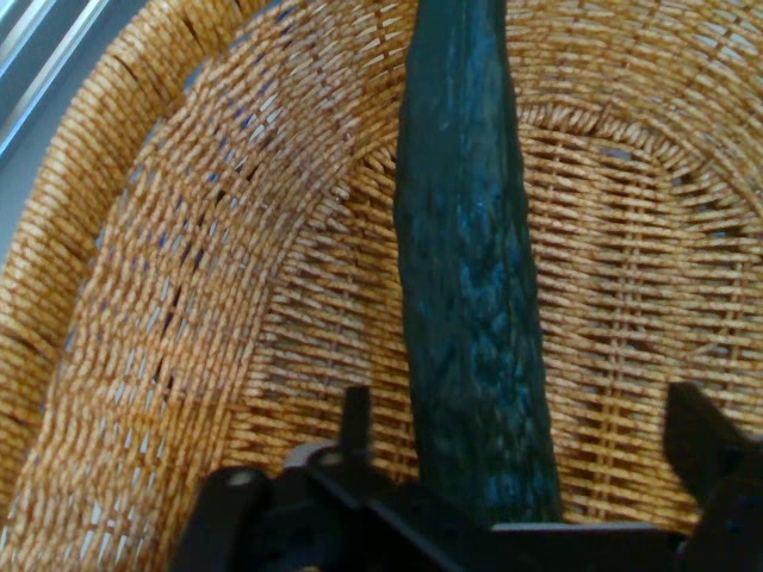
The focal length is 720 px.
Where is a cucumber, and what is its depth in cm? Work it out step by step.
Location: (471, 299)
Endpoints: (399, 270), (532, 256)
Span in the image = sqrt((532 - 399)^2 + (270 - 256)^2) = 134 px
Physical span ≈ 3.3 cm
Depth = focal length * physical span / span in the image = 720 * 3.3 / 134 = 17.7 cm
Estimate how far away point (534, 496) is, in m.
0.171
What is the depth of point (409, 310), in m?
0.184
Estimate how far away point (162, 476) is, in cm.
21.4
